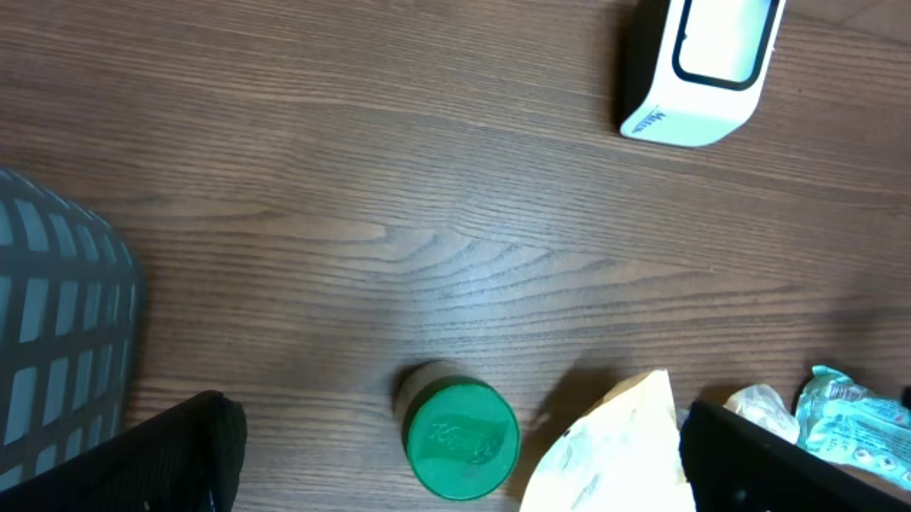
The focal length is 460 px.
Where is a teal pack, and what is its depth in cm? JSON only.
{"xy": [856, 424], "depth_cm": 38.4}
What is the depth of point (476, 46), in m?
0.37
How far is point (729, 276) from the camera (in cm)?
39.9
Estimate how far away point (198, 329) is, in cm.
31.2
